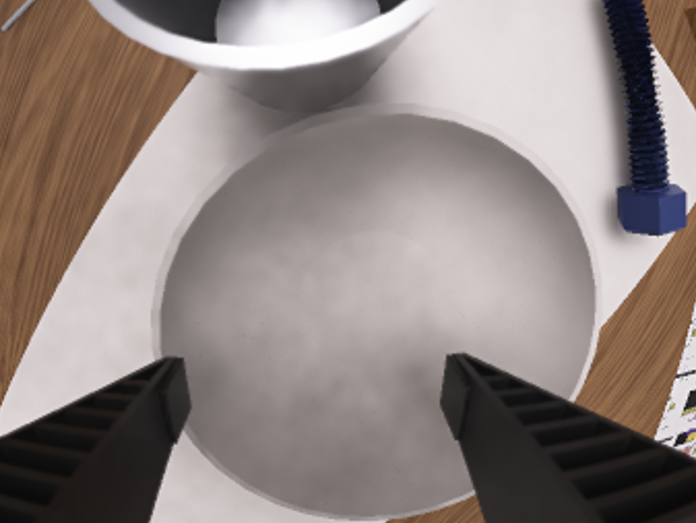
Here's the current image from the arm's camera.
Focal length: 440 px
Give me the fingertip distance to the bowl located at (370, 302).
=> 6.7 centimeters
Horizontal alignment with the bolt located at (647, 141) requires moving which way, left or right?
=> right
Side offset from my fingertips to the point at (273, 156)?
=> left 1.3 centimeters
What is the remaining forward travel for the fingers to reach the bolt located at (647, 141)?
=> 4.5 centimeters
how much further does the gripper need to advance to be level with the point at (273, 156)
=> 2.6 centimeters
